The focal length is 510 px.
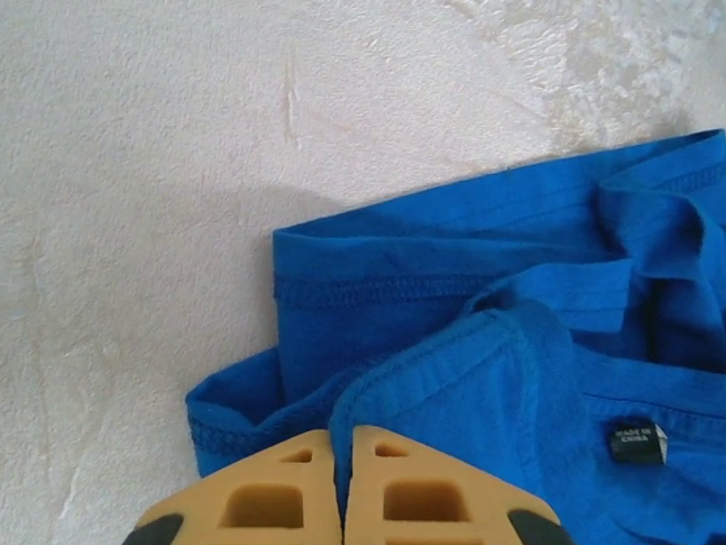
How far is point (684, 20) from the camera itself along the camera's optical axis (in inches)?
9.04

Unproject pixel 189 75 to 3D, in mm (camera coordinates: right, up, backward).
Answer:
(-45, 52, -130)

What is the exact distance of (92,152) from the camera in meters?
0.119

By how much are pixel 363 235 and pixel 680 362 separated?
129mm

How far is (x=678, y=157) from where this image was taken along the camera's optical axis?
20.4 centimetres

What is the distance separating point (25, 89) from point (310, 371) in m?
0.096

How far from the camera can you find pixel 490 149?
0.575 feet

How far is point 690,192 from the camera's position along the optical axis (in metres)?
0.207

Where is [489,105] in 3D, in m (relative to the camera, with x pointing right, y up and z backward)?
(0.043, 0.057, -0.176)

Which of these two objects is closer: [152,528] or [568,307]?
[152,528]

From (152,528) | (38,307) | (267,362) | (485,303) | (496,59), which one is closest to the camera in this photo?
(152,528)

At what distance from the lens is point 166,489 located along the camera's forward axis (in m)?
0.124

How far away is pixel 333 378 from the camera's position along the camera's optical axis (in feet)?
0.412

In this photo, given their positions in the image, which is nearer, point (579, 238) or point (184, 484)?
point (184, 484)

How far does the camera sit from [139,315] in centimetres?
12.2

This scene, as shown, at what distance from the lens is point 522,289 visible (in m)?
0.162

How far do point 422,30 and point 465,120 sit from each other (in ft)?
0.106

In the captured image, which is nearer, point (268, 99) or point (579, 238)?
point (268, 99)

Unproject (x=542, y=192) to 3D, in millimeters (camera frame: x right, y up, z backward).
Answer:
(63, 28, -181)

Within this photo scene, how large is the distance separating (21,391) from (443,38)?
0.158 m

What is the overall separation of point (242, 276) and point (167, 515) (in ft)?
0.255

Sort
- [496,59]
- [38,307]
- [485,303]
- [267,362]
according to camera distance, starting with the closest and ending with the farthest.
1. [38,307]
2. [267,362]
3. [485,303]
4. [496,59]
